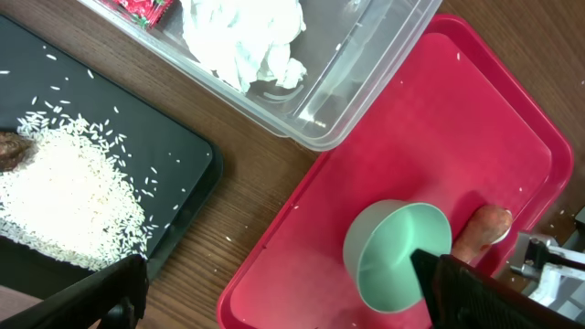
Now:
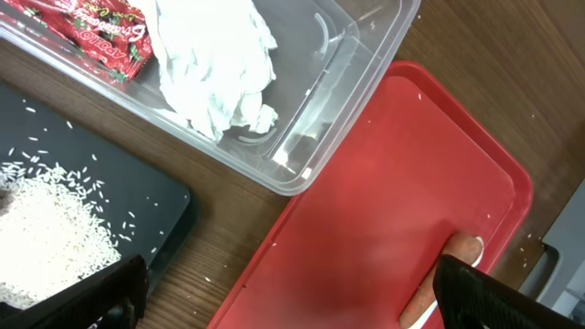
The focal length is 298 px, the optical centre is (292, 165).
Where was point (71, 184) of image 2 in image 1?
[94, 136]
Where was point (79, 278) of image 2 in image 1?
[104, 232]
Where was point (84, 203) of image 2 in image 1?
[107, 156]
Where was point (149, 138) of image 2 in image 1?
[171, 91]
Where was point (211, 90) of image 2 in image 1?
[238, 38]
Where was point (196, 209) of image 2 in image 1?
[219, 167]
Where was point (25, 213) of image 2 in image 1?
[50, 164]
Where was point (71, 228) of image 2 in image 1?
[95, 181]
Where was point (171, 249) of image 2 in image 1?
[193, 207]
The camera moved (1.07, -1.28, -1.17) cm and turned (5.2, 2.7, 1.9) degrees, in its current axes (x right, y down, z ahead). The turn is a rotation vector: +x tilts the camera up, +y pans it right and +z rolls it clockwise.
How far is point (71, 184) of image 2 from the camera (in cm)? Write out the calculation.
Same point in image 1: (94, 136)
Lens distortion: small
Without the rotation = (94, 136) rotated by (-5.2, -2.7, -1.9) degrees = (73, 170)
Disparity in y = 170 − 184 = -14 px
Pixels from centre = 170 − 165 = 5 px
Depth = (focal length × move down − pixels from centre × move ahead) / disparity = (298 × (-1.28) − 5 × (-1.17)) / (-14) = (-381.44 − (-5.85)) / (-14) = -375.59 / (-14) = 26.8 cm
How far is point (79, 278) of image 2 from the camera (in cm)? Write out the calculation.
Same point in image 1: (104, 232)
Lens distortion: small
Without the rotation = (104, 232) rotated by (-5.2, -2.7, -1.9) degrees = (81, 271)
Disparity in y = 271 − 278 = -7 px, too small to triangulate
Depth ≈ 27.2 cm
